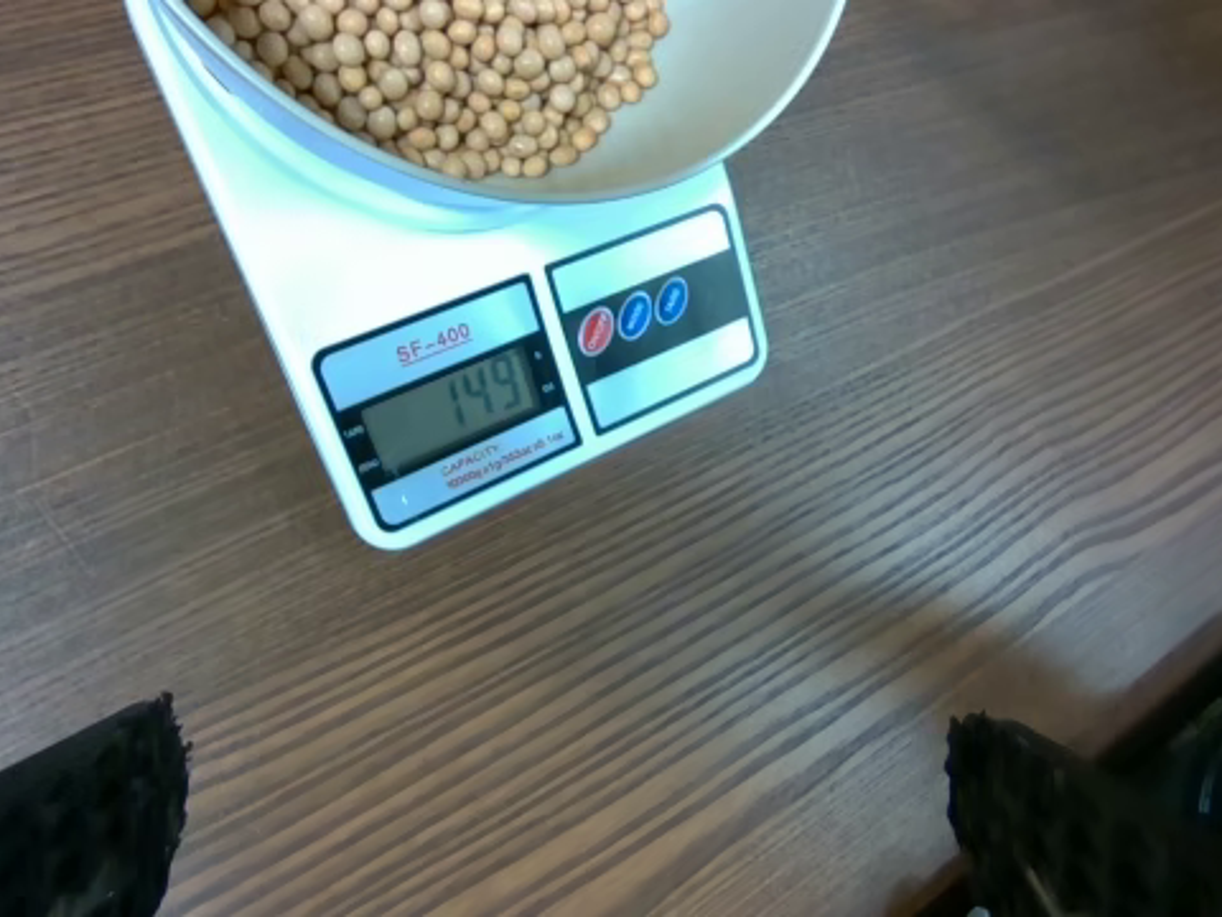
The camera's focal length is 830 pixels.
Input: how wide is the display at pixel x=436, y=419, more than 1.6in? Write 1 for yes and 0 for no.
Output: 0
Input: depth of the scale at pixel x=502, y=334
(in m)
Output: 0.243m
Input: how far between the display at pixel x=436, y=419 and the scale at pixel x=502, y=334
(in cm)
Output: 3.1cm
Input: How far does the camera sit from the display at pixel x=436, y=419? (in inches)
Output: 9.4in
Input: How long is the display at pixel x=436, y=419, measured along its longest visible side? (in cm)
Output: 5.0cm
